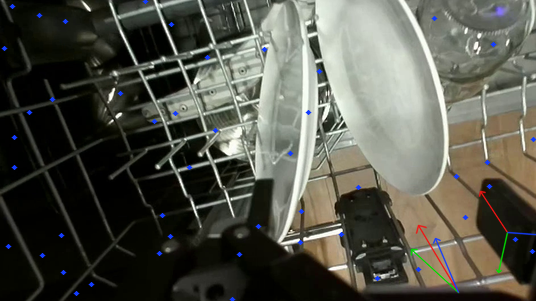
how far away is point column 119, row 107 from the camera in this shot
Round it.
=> Around 46 centimeters.
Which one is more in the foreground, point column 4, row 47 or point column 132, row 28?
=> Point column 4, row 47.
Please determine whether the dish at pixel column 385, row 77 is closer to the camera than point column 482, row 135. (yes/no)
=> Yes.
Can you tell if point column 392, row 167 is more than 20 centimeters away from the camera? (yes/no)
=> Yes.
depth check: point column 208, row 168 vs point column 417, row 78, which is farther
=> Point column 208, row 168.
